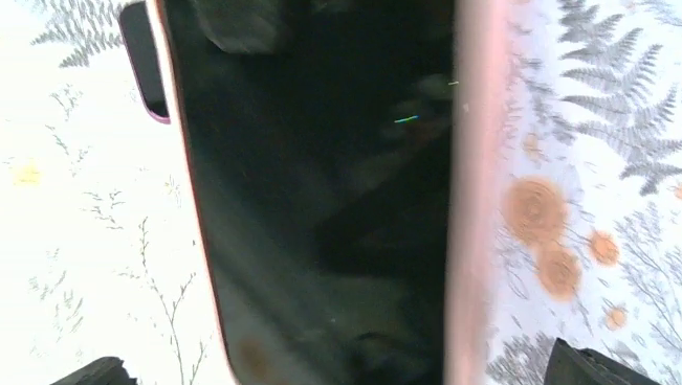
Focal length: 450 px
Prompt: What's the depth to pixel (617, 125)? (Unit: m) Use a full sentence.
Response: Seen from the camera, pixel (617, 125) lies at a depth of 0.314 metres.

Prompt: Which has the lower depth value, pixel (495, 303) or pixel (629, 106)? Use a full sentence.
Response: Checking pixel (495, 303) against pixel (629, 106), the one with less depth is pixel (495, 303).

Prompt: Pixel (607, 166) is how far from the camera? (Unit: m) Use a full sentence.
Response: From where the picture was taken, pixel (607, 166) is about 0.306 metres away.

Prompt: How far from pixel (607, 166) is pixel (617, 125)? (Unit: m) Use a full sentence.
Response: The direct distance between pixel (617, 125) and pixel (607, 166) works out to 0.033 metres.

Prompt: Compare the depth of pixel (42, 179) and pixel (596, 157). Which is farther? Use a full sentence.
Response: In terms of distance to the camera, between pixel (42, 179) and pixel (596, 157) the larger belongs to pixel (596, 157).

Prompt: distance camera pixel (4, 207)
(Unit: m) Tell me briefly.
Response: The camera sees pixel (4, 207) at a depth of 0.224 metres.

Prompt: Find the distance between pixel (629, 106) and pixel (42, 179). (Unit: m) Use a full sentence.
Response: The segment joining pixel (629, 106) and pixel (42, 179) has a length of 0.372 metres.

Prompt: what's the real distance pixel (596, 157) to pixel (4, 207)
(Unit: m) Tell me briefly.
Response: From pixel (596, 157) to pixel (4, 207) it is 0.353 metres.

